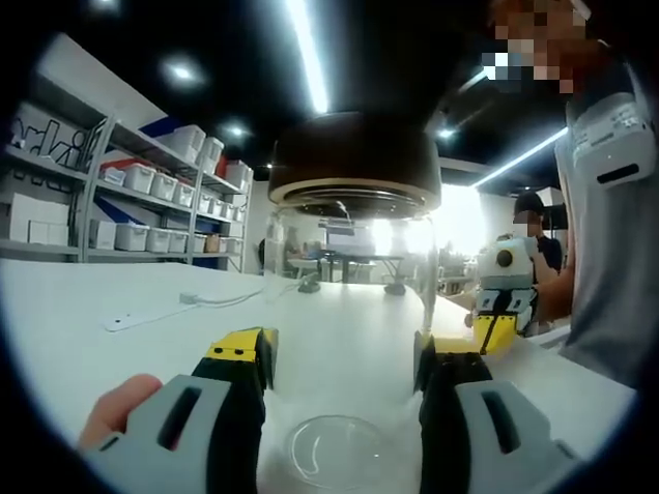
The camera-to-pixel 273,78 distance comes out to 2.0 m.
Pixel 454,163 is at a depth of 3.6 m.
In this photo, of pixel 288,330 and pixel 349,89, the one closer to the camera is pixel 288,330.
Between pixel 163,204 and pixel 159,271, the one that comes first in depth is pixel 159,271.
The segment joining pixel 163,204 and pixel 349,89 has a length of 2.5 m.
